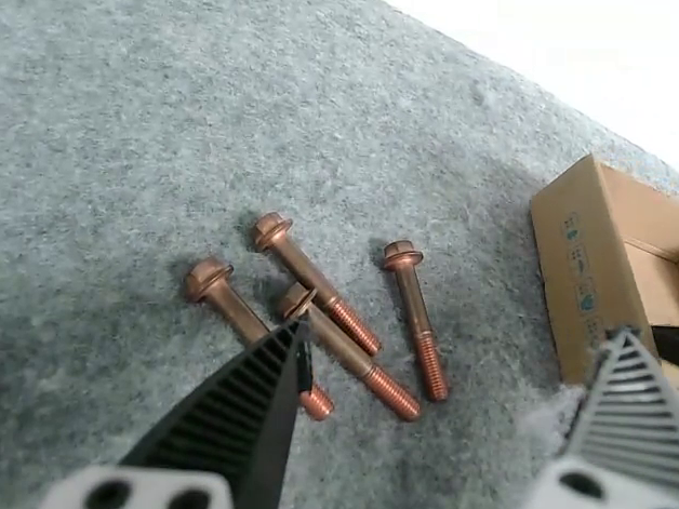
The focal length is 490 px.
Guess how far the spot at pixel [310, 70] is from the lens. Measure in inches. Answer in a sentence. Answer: From where the picture was taken, the spot at pixel [310, 70] is about 12.8in away.
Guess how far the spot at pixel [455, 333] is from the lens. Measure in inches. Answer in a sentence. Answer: From where the picture was taken, the spot at pixel [455, 333] is about 9.9in away.
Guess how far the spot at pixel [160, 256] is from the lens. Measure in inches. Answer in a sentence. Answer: From where the picture was taken, the spot at pixel [160, 256] is about 8.0in away.
